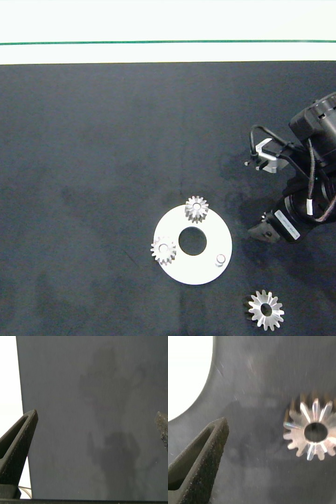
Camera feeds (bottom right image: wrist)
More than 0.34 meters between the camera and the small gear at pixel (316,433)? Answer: No.
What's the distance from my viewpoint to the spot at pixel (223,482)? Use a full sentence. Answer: The spot at pixel (223,482) is at a depth of 0.196 meters.
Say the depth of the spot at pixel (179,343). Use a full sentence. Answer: Looking through the camera, the spot at pixel (179,343) is about 0.149 meters away.
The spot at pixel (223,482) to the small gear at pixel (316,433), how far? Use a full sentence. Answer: The spot at pixel (223,482) and the small gear at pixel (316,433) are 0.099 meters apart.
